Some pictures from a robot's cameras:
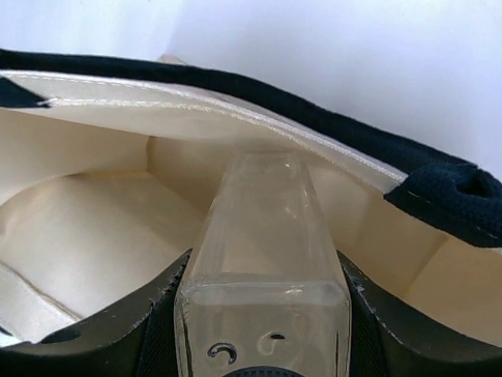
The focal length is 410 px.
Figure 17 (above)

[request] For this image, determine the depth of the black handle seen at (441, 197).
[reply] roughly 105 mm
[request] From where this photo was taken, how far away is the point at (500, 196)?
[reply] roughly 103 mm
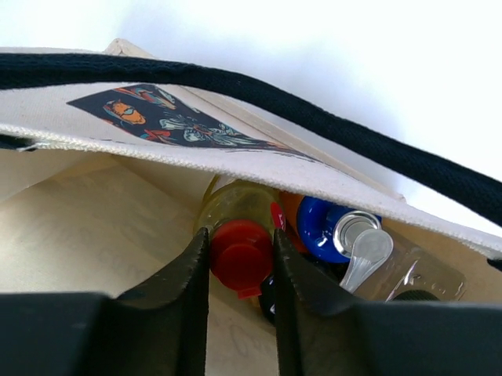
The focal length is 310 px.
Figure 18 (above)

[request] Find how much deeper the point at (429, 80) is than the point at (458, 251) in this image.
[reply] roughly 136 mm
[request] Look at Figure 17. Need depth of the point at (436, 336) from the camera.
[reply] roughly 71 mm
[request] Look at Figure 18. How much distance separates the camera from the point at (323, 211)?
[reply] roughly 198 mm
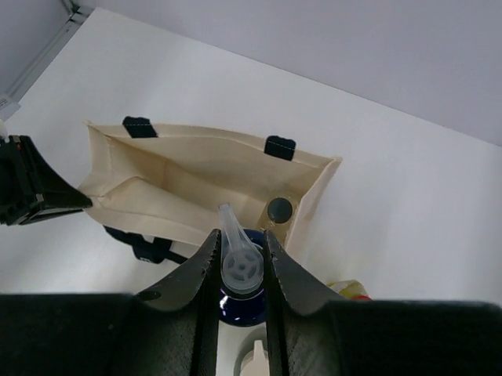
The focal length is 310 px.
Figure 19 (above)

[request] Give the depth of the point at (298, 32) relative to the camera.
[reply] roughly 631 mm
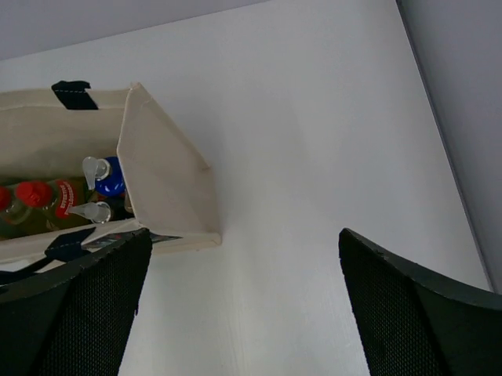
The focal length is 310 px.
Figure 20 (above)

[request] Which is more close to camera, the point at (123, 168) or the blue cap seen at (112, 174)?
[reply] the point at (123, 168)
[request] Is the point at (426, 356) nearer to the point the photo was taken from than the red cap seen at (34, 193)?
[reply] yes
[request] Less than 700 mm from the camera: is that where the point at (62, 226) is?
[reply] yes
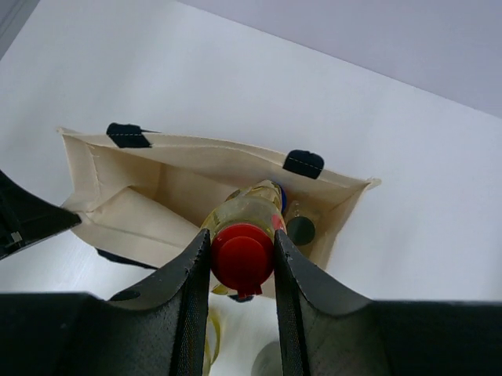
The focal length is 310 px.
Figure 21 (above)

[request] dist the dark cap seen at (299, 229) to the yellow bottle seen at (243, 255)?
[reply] roughly 257 mm
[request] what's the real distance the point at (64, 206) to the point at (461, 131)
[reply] roughly 695 mm
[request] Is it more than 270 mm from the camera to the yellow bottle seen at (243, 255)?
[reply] no
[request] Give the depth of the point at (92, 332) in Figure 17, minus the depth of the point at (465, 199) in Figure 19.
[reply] -555 mm
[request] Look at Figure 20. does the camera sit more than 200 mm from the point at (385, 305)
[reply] no
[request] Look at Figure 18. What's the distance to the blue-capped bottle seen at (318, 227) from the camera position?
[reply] roughly 198 mm
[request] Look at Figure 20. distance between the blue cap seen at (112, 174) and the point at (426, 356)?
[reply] roughly 386 mm
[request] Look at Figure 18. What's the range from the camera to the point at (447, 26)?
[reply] roughly 309 mm
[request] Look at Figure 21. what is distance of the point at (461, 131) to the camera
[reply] roughly 600 mm
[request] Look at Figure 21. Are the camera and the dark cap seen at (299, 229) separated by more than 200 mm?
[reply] yes
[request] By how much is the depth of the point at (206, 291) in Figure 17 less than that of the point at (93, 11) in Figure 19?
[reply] 722 mm
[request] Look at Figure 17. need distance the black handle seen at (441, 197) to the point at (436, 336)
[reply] roughly 45 mm
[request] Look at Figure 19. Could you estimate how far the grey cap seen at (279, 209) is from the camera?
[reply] roughly 434 mm
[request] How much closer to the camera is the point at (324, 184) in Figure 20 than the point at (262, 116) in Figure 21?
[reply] 88 mm
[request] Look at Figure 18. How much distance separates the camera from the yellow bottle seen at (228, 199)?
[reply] roughly 166 mm
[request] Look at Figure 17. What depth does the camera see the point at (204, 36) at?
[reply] roughly 400 mm
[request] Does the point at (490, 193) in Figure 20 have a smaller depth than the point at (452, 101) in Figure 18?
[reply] no
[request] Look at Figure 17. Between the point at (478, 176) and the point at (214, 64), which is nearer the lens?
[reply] the point at (478, 176)
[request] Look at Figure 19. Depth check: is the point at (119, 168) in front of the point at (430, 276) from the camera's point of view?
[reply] yes
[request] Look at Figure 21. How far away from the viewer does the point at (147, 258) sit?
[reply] roughly 341 mm
